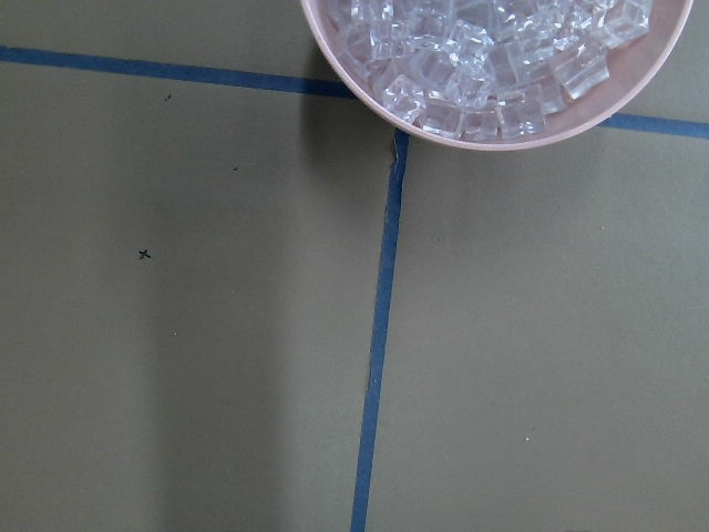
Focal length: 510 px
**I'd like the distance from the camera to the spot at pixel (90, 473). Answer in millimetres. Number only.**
363

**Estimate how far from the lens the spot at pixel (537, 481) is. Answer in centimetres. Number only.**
36.8

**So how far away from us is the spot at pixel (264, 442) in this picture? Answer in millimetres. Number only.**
364

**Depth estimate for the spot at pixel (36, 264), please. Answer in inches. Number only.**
13.9

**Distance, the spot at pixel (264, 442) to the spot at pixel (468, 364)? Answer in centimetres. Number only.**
15.5

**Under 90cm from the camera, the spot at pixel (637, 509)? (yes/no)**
yes

